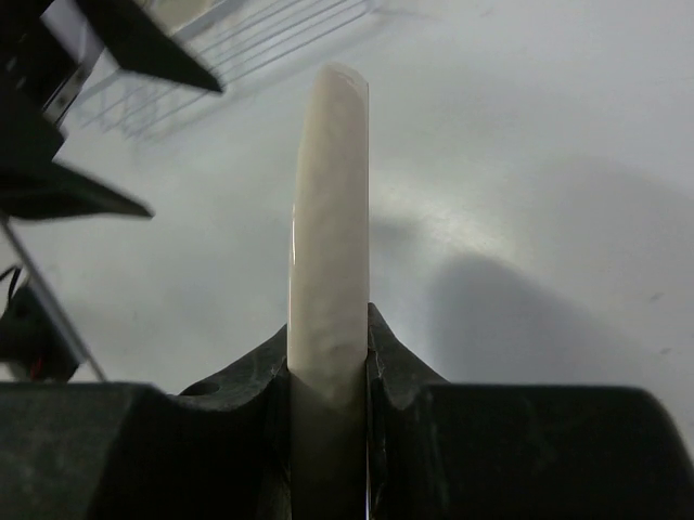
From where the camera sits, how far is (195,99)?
54.1cm

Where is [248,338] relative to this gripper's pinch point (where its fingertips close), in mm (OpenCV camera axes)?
(-101, 62, 274)

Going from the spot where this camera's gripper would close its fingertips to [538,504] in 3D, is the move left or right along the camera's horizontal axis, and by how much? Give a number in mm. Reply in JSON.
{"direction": "right", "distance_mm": 18}

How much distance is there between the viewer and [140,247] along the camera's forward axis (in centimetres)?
53.1

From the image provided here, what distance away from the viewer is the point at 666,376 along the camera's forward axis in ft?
0.863

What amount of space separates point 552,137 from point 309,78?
0.261m

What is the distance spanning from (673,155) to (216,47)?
513 millimetres

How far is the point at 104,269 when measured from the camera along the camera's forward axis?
0.558 m

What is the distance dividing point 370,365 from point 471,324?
0.256 m

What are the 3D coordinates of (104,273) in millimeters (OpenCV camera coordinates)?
(-330, 21, 556)

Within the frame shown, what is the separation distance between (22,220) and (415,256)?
266 millimetres

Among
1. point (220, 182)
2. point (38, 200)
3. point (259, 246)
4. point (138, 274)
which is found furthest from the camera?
point (138, 274)

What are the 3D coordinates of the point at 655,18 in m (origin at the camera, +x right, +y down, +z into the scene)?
(0.221, -0.176, 0.311)

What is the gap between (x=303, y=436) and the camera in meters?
0.087

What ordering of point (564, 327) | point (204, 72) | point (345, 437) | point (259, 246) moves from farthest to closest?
point (259, 246) > point (564, 327) > point (204, 72) > point (345, 437)

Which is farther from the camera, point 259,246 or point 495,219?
point 259,246

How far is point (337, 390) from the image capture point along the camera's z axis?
8.8 cm

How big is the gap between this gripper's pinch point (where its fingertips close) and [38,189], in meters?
0.157

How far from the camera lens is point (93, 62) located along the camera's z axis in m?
0.261

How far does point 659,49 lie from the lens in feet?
1.004

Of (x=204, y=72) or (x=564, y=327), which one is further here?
(x=564, y=327)

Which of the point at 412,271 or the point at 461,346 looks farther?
the point at 412,271

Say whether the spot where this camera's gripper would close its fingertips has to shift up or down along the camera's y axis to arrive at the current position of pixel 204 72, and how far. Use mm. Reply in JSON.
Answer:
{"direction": "up", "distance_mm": 124}

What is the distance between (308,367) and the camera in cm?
8.9

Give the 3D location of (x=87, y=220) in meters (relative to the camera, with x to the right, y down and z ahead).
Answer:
(-0.382, -0.053, 0.600)

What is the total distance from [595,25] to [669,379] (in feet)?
0.877
